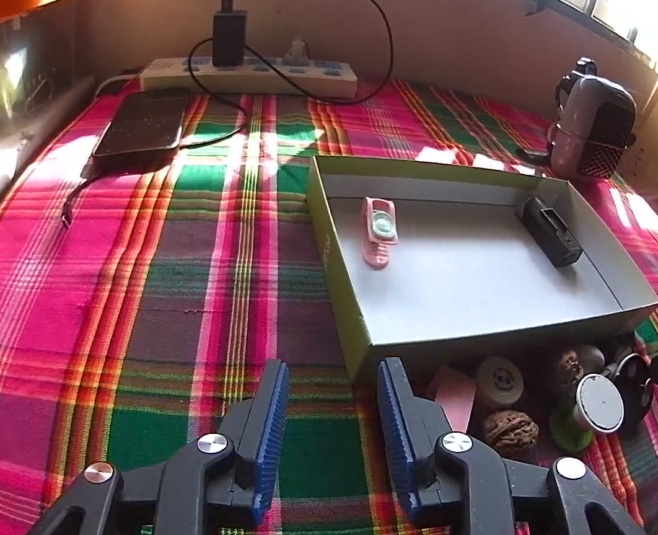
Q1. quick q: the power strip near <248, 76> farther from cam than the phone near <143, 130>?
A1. yes

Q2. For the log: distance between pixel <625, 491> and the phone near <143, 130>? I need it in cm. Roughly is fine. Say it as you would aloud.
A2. forty-three centimetres

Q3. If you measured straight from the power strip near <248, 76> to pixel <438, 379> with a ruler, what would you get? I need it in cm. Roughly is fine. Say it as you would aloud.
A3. thirty-seven centimetres

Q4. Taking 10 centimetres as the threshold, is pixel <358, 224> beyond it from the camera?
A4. yes

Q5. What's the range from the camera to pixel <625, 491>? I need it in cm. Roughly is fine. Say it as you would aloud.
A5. fourteen centimetres

